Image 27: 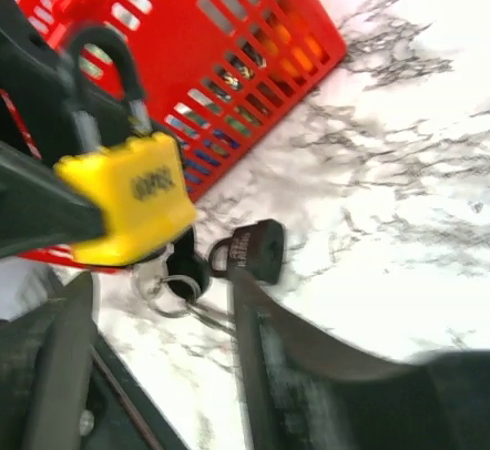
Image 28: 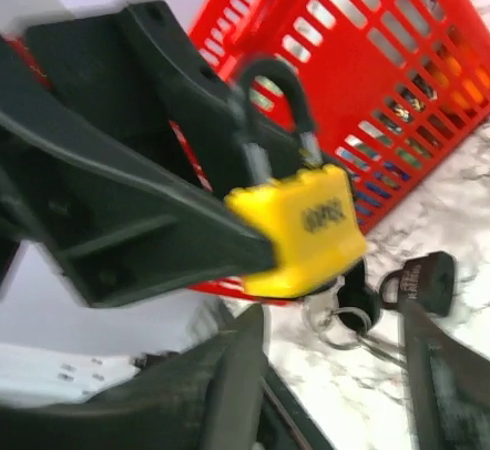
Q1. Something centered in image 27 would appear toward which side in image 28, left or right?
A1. right

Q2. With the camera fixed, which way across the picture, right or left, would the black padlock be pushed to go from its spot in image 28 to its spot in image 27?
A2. left

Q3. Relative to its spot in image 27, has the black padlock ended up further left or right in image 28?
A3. right

